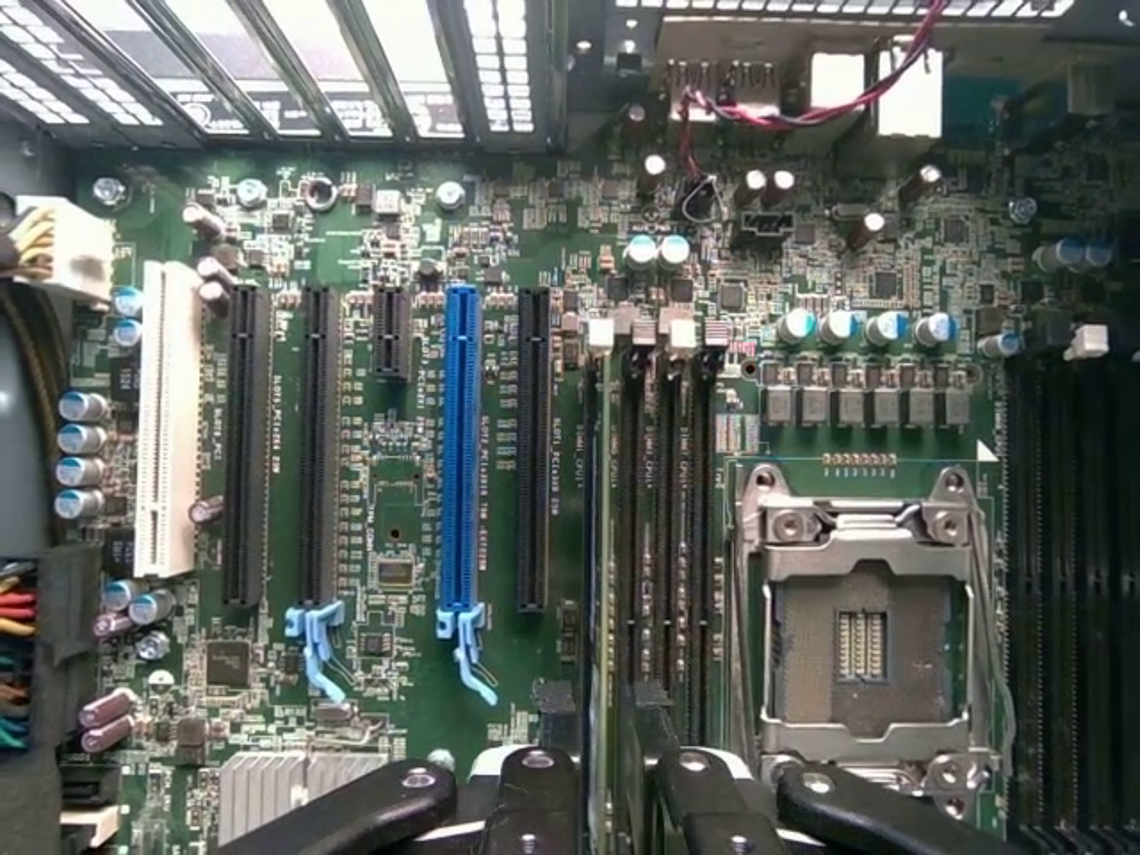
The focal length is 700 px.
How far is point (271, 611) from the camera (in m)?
0.204
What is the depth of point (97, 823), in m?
0.193
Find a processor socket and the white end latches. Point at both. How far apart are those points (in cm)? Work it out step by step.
Processor socket: pixel (854, 624), depth ≈ 20.5 cm
White end latches: pixel (601, 332), depth ≈ 18.8 cm
Offset in the image plane ≈ 11.2 cm
Depth offset = 20.5 − 18.8 = 1.7 cm
Straight-line distance = √(offset in the image plane² + depth offset²) = √(11.2² + 1.7²) = 11.3 cm
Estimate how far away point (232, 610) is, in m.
0.204
